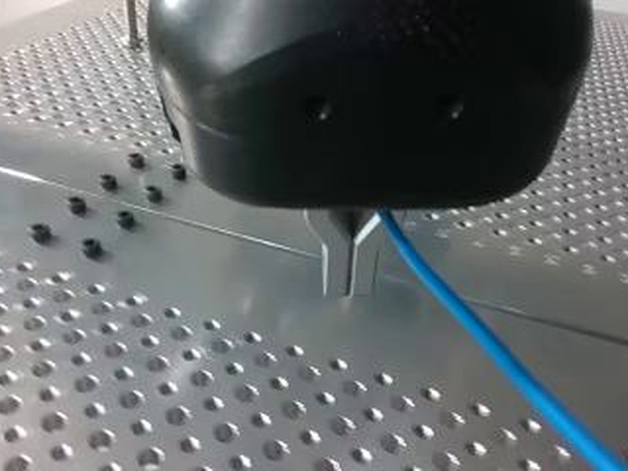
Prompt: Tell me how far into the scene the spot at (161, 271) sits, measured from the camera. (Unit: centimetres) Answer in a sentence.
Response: From the viewpoint of this photo, the spot at (161, 271) is 29.6 centimetres away.

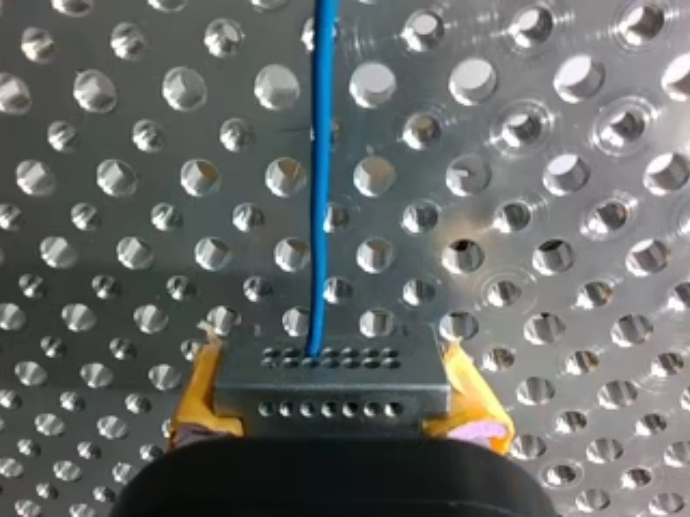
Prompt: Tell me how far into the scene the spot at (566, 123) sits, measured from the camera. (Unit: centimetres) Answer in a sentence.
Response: From the viewpoint of this photo, the spot at (566, 123) is 13.5 centimetres away.

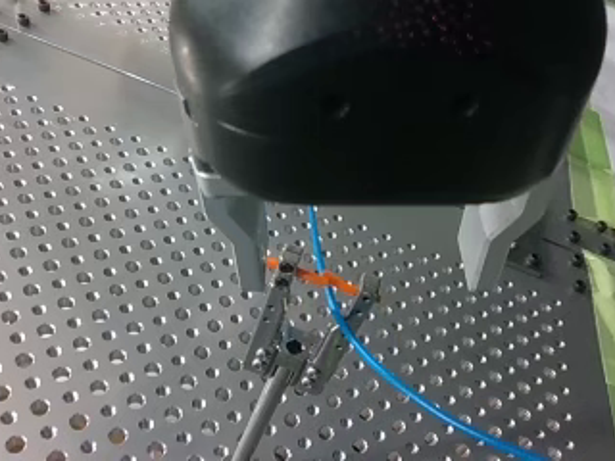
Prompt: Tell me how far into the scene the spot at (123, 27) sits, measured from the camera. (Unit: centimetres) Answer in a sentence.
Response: From the viewpoint of this photo, the spot at (123, 27) is 53.1 centimetres away.

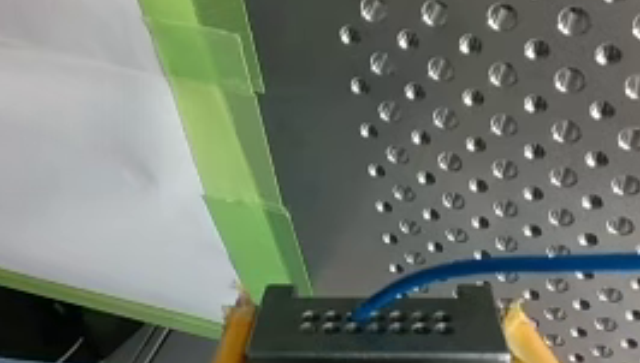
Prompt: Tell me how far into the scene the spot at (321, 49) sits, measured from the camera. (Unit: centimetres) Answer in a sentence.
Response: From the viewpoint of this photo, the spot at (321, 49) is 25.0 centimetres away.

